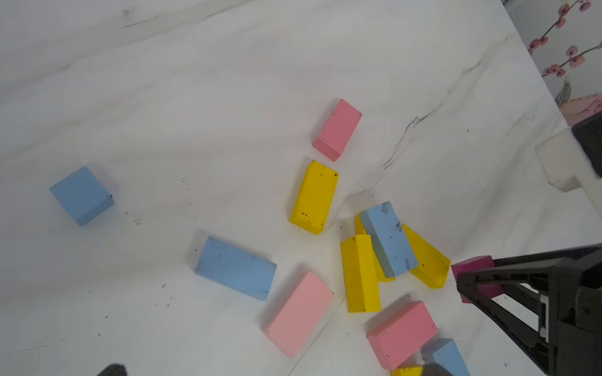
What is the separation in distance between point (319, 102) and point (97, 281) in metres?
0.26

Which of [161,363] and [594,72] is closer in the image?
[161,363]

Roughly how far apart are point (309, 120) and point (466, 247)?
0.702ft

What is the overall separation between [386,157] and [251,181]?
0.16 m

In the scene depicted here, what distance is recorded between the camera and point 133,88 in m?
0.27

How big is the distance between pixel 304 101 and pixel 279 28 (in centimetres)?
9.3

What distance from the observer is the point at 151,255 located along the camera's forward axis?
0.737 feet

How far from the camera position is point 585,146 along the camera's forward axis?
172 millimetres

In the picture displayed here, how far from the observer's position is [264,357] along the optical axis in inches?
8.99

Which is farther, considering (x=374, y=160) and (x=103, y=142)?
(x=374, y=160)

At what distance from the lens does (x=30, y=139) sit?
0.731ft

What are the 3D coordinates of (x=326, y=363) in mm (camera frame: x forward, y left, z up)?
(244, -21, -136)

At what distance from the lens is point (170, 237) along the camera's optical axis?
0.23 metres

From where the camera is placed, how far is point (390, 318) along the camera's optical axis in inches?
11.02

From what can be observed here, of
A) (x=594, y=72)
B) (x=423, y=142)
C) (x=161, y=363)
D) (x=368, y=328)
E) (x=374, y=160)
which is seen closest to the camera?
(x=161, y=363)

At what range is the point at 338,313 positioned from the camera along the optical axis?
0.864 ft

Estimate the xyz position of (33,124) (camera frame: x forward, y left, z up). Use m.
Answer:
(0.228, 0.213, 0.047)

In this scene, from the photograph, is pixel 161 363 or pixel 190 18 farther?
pixel 190 18

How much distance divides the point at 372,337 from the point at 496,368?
0.475 feet

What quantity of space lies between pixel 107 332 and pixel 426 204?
12.58 inches

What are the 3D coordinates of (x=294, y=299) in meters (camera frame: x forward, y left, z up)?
(0.239, 0.006, -0.084)

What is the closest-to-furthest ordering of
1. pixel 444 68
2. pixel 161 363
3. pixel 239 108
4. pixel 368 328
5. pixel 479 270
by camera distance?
pixel 161 363 → pixel 479 270 → pixel 368 328 → pixel 239 108 → pixel 444 68

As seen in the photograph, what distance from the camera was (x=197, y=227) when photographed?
24.6 centimetres
